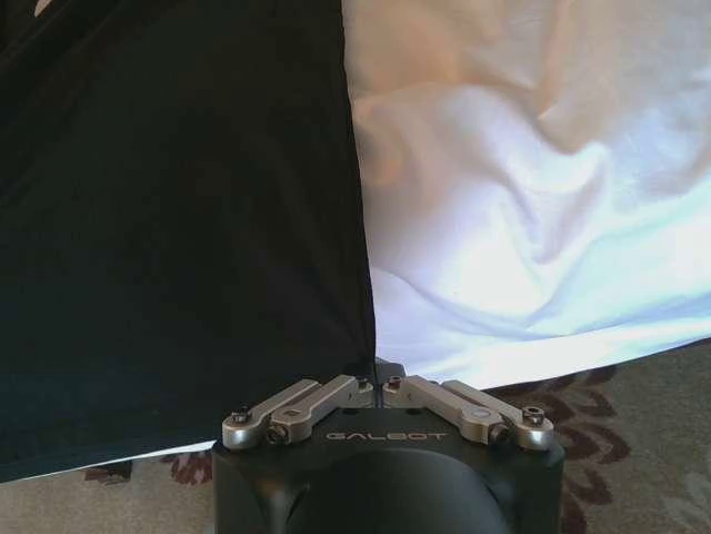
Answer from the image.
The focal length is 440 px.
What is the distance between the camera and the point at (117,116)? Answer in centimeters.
32.6

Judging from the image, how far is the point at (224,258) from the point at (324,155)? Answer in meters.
0.099

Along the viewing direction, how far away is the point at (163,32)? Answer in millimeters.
333

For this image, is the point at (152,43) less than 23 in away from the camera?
Yes

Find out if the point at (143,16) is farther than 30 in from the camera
No

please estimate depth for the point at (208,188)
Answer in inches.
12.2

